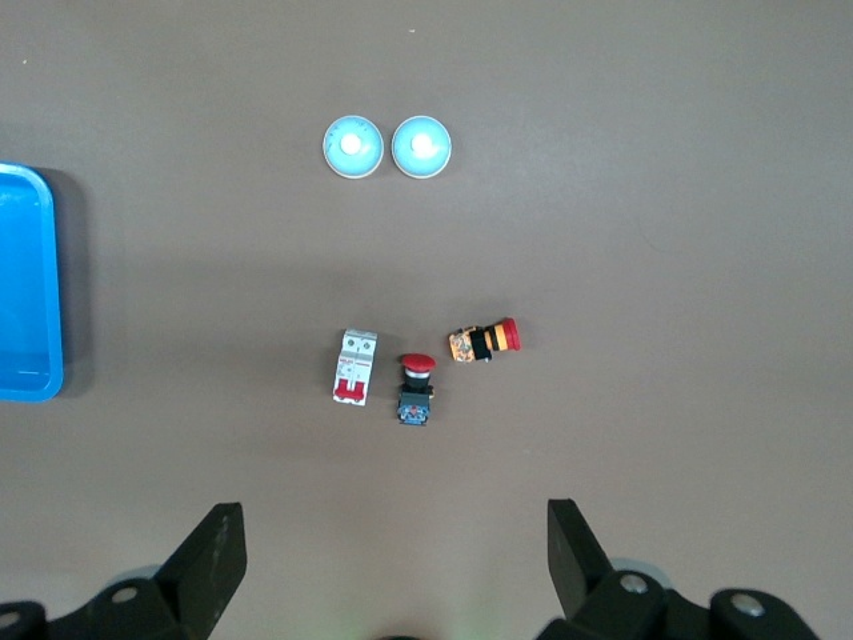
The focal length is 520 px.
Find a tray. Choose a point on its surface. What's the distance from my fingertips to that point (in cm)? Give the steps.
Where the fingertips would meet: pixel (395, 509), depth ~ 16.4 cm
Tray: pixel (28, 287), depth ~ 58.3 cm
Ahead = object depth - fingertip depth = 58.3 - 16.4 = 41.9 cm
Right of the fingertips ~ -44.8 cm
Down from the fingertips ~ -9.9 cm
Total distance = sqrt(ahead**2 + right**2 + down**2) = sqrt(41.9**2 + (-44.8)**2 + (-9.9)**2) = 62.1 cm
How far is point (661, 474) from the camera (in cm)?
63.9
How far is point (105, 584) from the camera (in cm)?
66.9
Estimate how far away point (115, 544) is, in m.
0.657
